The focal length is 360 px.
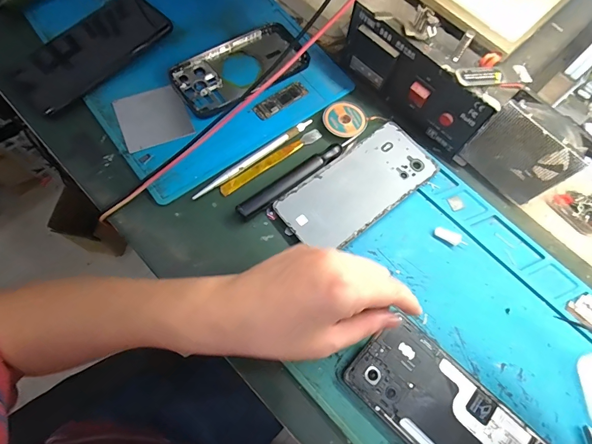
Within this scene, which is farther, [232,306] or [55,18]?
[55,18]

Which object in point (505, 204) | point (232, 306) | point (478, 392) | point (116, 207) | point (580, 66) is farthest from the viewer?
point (580, 66)

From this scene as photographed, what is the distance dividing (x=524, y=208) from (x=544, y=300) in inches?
3.70

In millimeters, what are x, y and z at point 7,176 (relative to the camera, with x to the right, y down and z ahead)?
(-817, -128, 1019)

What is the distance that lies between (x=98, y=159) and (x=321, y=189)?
215 millimetres

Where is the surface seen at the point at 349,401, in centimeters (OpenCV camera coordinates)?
(4.2, 14.2, 28.4)

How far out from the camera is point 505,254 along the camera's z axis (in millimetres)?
337

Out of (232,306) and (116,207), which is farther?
(116,207)

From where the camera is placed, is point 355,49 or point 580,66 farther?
point 580,66

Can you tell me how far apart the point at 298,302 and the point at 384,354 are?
114mm

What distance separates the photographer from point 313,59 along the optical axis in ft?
1.317

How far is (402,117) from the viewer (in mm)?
383

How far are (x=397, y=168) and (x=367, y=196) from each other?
45 millimetres

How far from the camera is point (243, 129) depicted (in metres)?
0.367

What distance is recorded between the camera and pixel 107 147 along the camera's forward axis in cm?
34.7

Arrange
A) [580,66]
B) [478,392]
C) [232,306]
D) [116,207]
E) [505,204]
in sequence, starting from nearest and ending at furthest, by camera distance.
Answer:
[232,306]
[478,392]
[116,207]
[505,204]
[580,66]

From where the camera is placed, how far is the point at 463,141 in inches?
13.56

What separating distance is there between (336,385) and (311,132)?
24.1 cm

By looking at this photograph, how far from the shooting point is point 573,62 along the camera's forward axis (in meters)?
0.417

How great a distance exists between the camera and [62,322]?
25.8 centimetres

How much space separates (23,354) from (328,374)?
22.8cm

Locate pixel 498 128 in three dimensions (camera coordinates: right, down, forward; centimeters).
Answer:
(18.0, -8.3, 31.8)

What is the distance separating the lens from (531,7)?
31.6 cm
